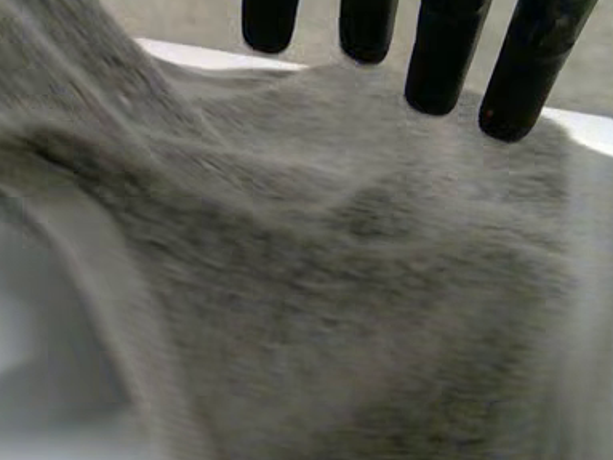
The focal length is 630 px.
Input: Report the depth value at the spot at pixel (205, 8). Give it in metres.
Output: 0.750 metres.
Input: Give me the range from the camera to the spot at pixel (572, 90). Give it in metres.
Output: 0.616 metres.
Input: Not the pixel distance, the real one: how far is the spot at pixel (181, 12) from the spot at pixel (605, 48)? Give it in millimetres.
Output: 461 millimetres.
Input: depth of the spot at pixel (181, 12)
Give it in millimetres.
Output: 765 millimetres.
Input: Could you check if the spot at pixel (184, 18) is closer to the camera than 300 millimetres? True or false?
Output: False.
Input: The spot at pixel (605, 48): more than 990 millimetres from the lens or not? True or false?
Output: False.
